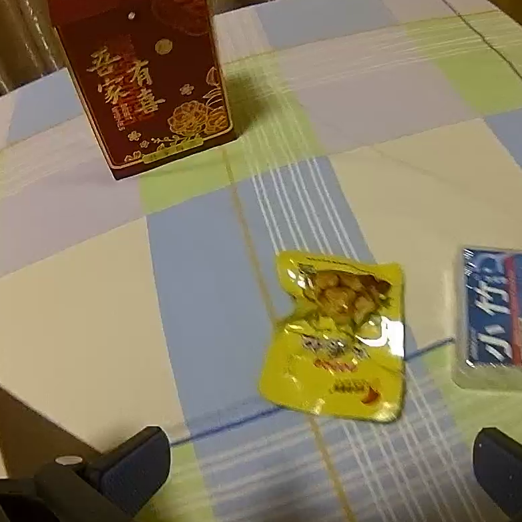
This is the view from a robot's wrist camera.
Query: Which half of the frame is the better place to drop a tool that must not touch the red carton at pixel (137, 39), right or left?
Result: right
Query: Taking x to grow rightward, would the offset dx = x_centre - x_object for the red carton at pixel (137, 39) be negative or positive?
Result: positive
